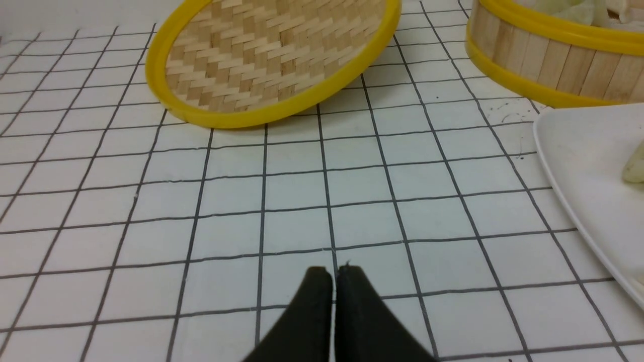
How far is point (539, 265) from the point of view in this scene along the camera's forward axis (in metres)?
0.276

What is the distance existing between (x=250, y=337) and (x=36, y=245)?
162 millimetres

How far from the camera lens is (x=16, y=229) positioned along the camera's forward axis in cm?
30.8

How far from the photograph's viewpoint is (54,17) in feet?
1.704

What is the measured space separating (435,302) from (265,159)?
171 mm

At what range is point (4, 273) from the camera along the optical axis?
0.924 feet

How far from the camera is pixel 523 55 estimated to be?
1.278 ft

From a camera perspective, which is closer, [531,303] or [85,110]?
[531,303]

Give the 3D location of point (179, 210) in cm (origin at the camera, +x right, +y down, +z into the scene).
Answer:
(-10.1, 1.7, 31.9)

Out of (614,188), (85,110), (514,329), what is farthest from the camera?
(85,110)

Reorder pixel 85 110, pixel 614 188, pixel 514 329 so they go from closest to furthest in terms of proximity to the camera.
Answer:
pixel 514 329 < pixel 614 188 < pixel 85 110

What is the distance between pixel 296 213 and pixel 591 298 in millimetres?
185

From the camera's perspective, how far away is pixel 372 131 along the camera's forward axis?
14.91 inches

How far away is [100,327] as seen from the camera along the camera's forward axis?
25.5 centimetres

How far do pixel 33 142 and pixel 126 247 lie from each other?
158 millimetres

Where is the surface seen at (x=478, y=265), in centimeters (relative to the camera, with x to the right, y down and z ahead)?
(9.4, 4.8, 27.8)

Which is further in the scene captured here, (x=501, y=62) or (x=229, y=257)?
(x=501, y=62)

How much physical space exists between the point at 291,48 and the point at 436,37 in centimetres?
17.4

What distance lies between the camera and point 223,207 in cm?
32.0

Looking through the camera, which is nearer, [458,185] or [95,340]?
[95,340]

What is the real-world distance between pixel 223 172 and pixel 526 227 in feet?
0.714

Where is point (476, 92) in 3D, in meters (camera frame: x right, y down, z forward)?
(0.139, -0.086, 0.417)

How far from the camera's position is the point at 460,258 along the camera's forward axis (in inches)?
11.09
